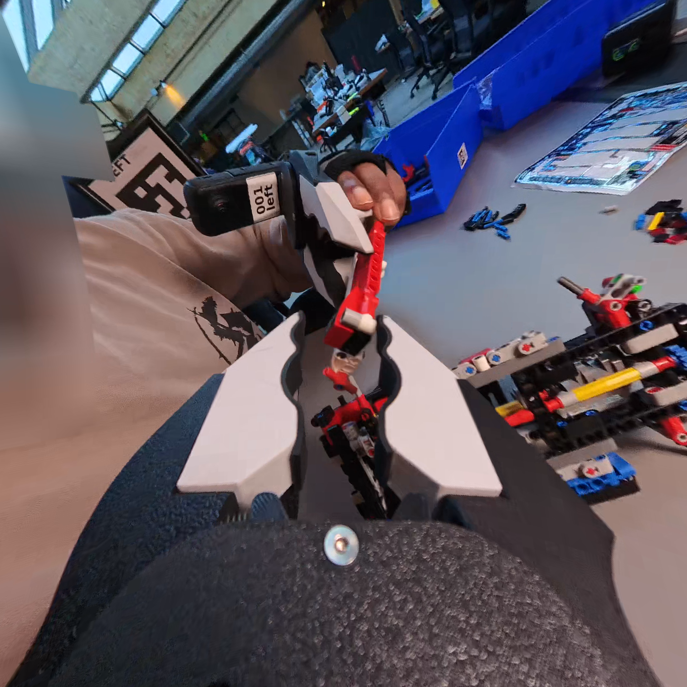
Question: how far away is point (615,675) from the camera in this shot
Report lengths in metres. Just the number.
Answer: 0.038

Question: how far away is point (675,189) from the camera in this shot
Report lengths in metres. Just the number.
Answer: 0.279

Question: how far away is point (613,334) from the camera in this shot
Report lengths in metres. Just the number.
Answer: 0.156

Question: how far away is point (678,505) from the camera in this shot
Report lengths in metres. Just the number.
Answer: 0.160

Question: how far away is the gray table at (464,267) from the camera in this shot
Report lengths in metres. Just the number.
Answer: 0.386

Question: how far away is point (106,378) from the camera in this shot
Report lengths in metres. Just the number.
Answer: 0.251

